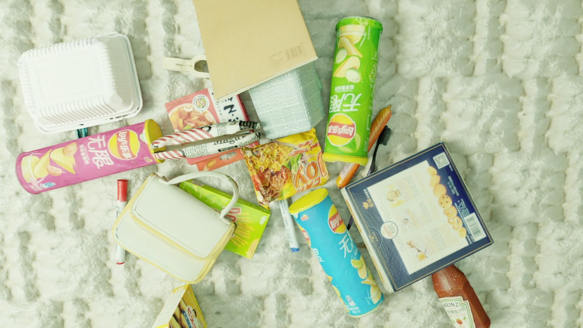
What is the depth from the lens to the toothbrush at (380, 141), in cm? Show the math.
Opposite edges: (389, 128), (347, 225)
Physical size across the view ≈ 17.8 cm
Size in pixels = √((389 - 347)² + (225 - 128)²) = 106 px
Focal length ≈ 420 px
Depth = focal length × physical size / size in pixels = 420 × 17.8 / 106 = 70.5 cm
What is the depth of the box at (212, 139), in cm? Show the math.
Opposite edges: (151, 150), (261, 127)
Physical size across the view ≈ 16.5 cm
Size in pixels = √((261 - 151)² + (150 - 127)²) = 112 px
Depth = focal length × physical size / size in pixels = 420 × 16.5 / 112 = 61.9 cm
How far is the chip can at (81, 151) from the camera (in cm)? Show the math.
Opposite edges: (16, 171), (163, 134)
Physical size across the view ≈ 23.7 cm
Size in pixels = √((163 - 16)² + (171 - 134)²) = 152 px
Depth = focal length × physical size / size in pixels = 420 × 23.7 / 152 = 65.5 cm
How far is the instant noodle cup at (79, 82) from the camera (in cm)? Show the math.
Opposite edges: (23, 96), (136, 72)
Physical size across the view ≈ 17.5 cm
Size in pixels = √((136 - 23)² + (96 - 72)²) = 116 px
Depth = focal length × physical size / size in pixels = 420 × 17.5 / 116 = 63.4 cm
